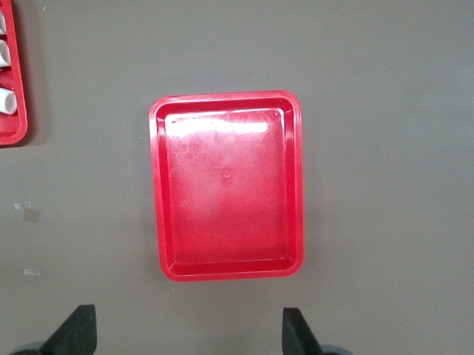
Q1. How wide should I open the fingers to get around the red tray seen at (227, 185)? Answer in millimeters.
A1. Something like 268 mm.

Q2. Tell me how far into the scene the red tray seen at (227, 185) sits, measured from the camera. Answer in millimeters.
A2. 590 mm from the camera.

